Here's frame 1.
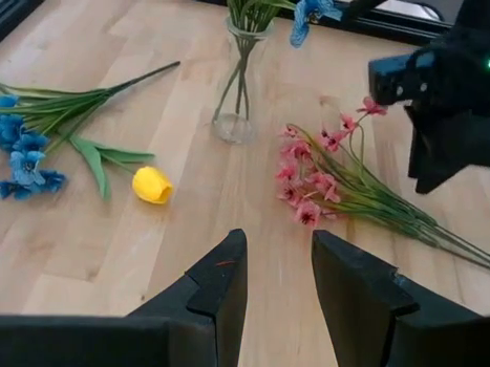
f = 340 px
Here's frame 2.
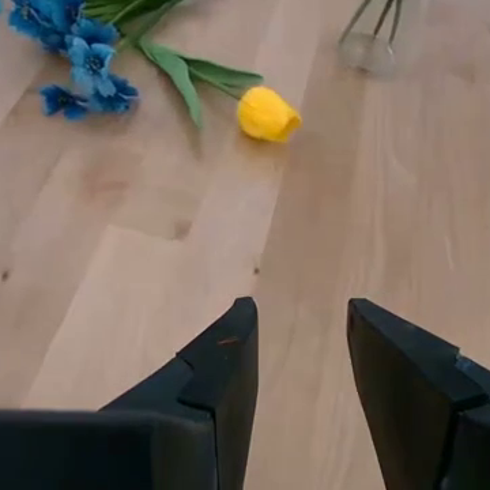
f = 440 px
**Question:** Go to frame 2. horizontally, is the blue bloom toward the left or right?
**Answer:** left

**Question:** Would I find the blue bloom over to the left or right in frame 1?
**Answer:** left

